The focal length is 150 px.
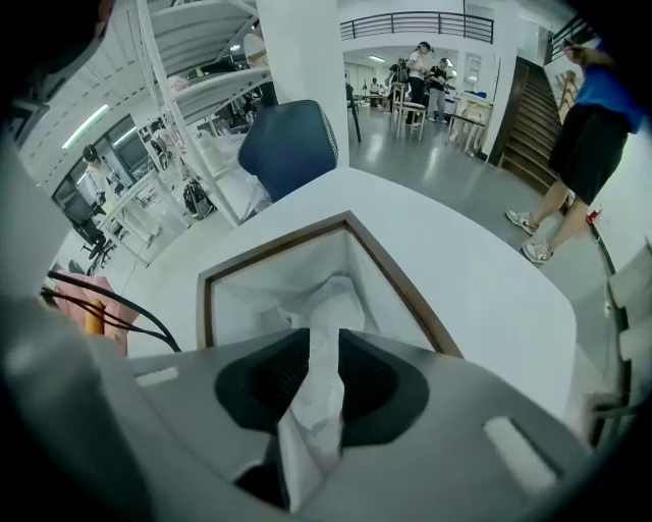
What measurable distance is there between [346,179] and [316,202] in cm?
9.4

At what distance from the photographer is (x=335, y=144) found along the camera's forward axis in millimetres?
489

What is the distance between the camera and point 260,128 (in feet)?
1.62

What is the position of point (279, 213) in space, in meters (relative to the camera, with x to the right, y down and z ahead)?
(-0.081, -0.074, 0.261)

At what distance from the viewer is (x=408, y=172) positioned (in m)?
1.12

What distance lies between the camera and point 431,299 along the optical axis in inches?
5.88

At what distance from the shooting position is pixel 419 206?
232mm

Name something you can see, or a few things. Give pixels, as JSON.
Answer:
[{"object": "box walls", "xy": [256, 291]}]

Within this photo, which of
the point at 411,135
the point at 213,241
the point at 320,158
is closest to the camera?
the point at 320,158

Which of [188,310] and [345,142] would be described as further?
[345,142]

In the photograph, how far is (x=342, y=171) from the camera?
32.4cm

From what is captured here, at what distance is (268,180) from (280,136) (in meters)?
0.18

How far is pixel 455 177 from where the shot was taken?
3.323 feet

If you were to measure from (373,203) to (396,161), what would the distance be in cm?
141.0

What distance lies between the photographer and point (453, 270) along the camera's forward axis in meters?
0.16

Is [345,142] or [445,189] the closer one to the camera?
[345,142]

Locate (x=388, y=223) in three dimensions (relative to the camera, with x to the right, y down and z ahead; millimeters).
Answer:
(94, -47, 217)

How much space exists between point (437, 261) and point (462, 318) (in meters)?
0.08
